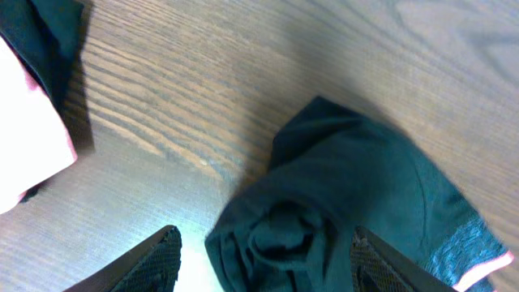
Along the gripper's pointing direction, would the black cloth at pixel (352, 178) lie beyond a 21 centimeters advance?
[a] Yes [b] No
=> b
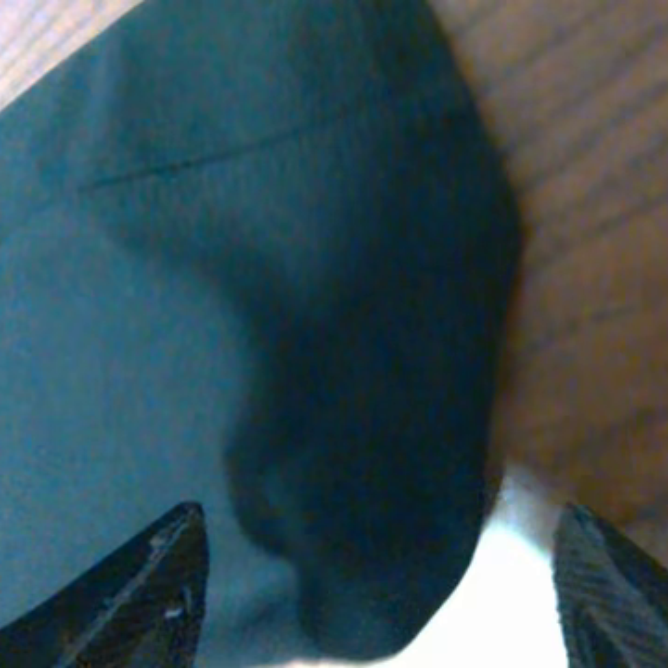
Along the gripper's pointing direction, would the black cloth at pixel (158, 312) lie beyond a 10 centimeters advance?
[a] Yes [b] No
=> b
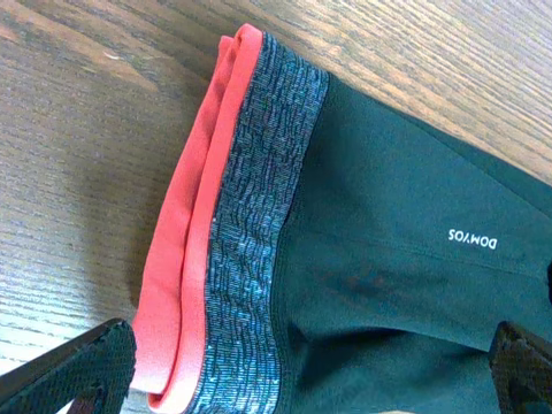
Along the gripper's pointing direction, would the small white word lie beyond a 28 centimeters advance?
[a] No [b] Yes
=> a
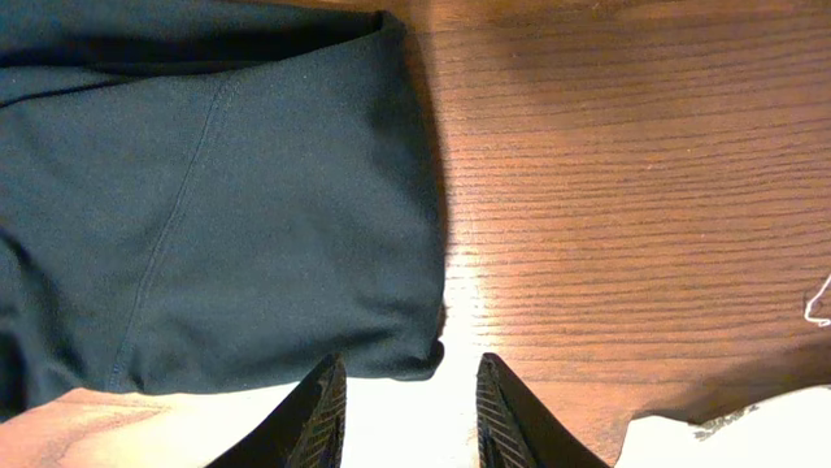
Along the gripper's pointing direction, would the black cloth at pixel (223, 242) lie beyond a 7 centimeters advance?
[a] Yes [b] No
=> a
